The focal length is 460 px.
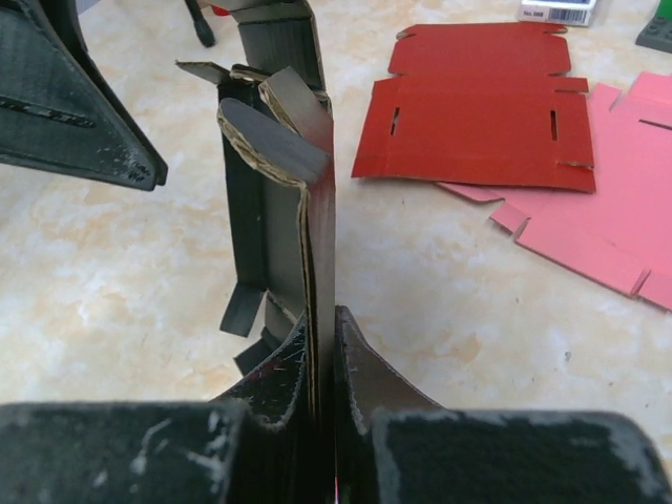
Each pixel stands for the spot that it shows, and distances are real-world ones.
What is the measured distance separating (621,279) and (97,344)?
355 millimetres

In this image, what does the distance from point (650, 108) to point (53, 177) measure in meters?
0.54

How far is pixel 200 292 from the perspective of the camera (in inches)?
13.27

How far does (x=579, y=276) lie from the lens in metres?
0.29

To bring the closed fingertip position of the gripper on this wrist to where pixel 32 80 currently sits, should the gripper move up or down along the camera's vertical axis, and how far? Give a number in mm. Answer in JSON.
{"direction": "up", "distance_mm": 92}

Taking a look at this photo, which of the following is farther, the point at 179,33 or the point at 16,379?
the point at 179,33

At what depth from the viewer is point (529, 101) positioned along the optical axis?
36.5 centimetres

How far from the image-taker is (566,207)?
316 mm

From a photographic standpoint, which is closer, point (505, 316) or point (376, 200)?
point (505, 316)

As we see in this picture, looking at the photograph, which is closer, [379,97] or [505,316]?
[505,316]

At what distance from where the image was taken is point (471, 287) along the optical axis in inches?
11.81

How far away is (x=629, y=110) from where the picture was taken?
0.35 meters

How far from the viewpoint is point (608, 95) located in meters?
0.37

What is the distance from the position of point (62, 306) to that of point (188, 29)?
0.38 metres

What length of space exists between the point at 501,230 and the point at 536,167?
2.14 inches

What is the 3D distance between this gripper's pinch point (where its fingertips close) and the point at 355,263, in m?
0.18

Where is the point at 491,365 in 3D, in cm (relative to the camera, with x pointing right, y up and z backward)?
(9.3, -6.8, -26.8)

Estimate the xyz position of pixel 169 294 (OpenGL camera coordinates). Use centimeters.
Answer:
(-12.5, -3.2, -34.1)

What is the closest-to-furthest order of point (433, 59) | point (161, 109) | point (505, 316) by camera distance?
point (505, 316)
point (433, 59)
point (161, 109)

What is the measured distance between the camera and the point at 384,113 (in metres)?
0.39

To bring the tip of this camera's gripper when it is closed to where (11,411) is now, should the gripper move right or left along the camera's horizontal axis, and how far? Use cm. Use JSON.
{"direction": "left", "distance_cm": 2.2}

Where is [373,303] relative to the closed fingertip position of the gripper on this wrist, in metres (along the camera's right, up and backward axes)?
(0.027, -0.013, -0.157)

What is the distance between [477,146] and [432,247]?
0.296 ft

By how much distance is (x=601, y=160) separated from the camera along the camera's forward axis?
0.33 meters

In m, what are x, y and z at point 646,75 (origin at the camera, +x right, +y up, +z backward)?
(0.254, 0.145, -0.365)

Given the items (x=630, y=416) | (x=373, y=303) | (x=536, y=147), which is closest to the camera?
(x=630, y=416)

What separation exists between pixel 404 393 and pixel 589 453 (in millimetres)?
52
